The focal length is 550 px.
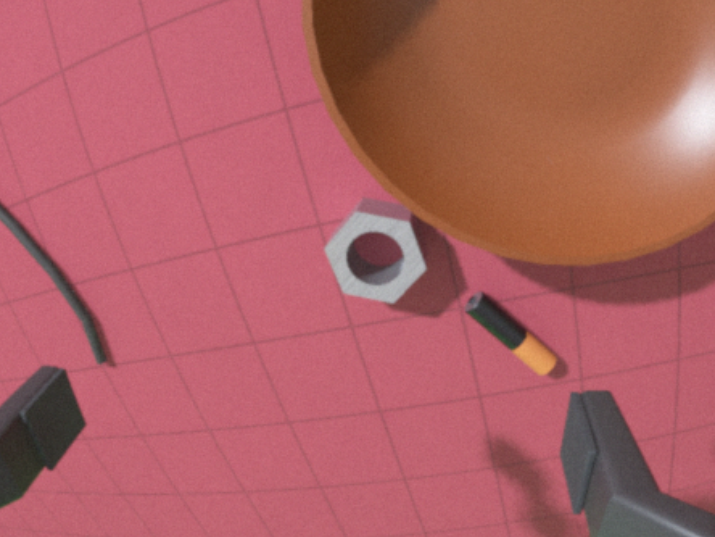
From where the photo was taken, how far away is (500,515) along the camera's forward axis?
264 millimetres

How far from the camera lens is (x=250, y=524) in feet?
0.974

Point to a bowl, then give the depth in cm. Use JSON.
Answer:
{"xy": [562, 60], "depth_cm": 16.6}

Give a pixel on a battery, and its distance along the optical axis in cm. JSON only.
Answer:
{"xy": [509, 333], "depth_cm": 20.6}

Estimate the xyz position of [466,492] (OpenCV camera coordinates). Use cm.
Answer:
(5.3, 11.4, 26.0)

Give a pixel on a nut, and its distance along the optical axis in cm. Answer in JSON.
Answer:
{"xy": [369, 273], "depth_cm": 20.6}

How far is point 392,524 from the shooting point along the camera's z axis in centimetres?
27.8

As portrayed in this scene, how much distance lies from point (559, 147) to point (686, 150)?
1.76 inches

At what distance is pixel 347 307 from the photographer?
22.4cm

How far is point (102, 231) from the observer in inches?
8.96

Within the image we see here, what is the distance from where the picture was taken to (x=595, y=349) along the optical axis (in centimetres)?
21.4

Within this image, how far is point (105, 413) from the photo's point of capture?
0.276m

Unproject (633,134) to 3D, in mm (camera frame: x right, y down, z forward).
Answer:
(94, -47, 169)

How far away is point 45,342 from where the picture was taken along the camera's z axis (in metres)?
0.262
